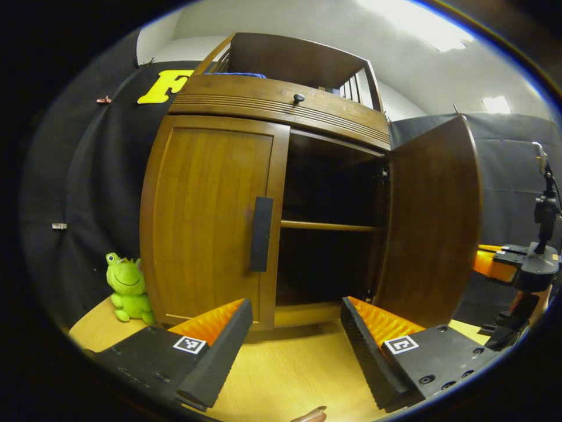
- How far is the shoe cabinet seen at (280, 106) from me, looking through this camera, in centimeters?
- 35.4 cm
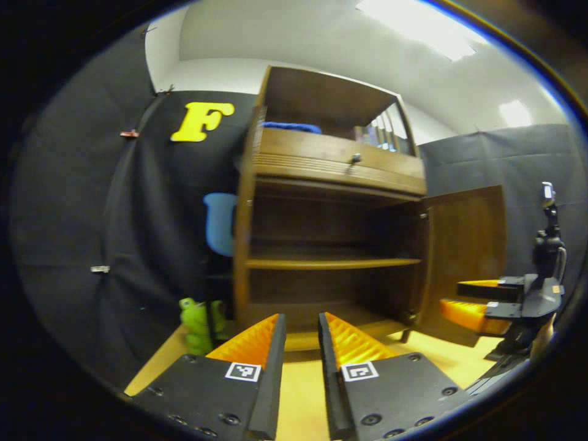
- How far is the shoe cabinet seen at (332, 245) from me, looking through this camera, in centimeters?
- 83.6 cm
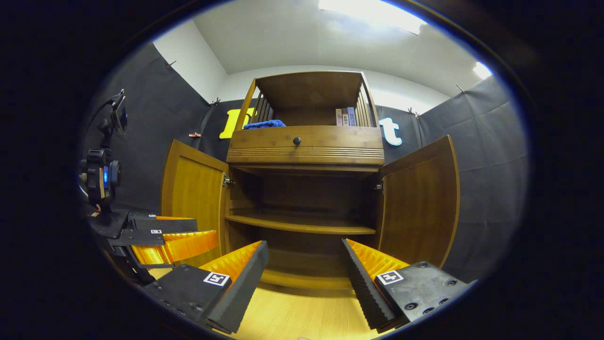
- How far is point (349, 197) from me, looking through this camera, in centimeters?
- 71.8 cm
